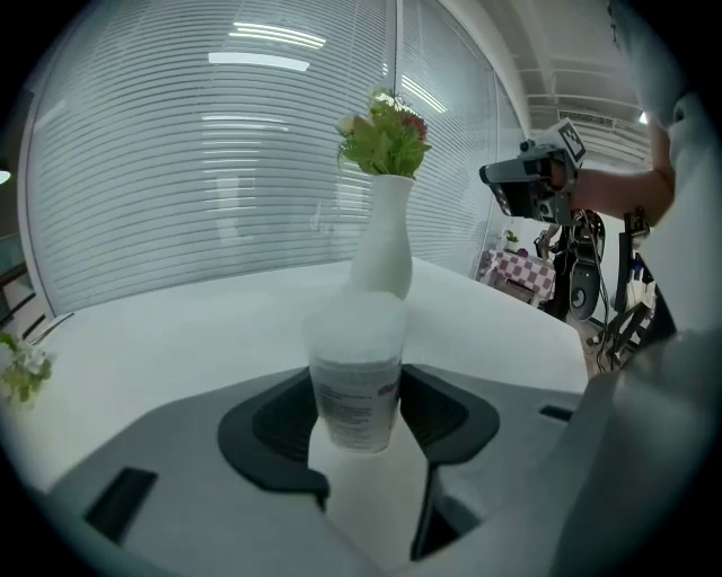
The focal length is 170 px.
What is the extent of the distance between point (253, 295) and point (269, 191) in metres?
0.26

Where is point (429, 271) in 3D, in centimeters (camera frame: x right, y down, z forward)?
(21.4, -5.5, 51.4)

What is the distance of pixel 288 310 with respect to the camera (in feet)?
0.86

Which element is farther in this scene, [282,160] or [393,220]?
[282,160]

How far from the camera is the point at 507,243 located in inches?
62.96

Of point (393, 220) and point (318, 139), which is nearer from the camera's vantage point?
point (393, 220)

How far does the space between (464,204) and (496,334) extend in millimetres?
918

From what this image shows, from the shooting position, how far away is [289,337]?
212mm

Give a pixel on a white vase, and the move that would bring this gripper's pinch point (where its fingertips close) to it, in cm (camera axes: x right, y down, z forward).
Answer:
[381, 243], offset (2.0, -11.5, 12.0)

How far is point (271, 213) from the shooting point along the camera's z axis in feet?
1.21

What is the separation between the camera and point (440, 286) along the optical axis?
16.38 inches

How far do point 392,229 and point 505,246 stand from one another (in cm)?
213.3

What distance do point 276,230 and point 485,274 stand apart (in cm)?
175.0

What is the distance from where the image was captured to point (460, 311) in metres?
0.31

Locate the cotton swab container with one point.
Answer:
(357, 388)

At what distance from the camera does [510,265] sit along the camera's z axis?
126.0 centimetres

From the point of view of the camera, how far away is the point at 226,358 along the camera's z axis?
0.16m

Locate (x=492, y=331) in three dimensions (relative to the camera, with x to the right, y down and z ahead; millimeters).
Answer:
(236, 79, 258)

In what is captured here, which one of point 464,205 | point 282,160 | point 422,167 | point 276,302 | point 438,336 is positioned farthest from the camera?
point 464,205
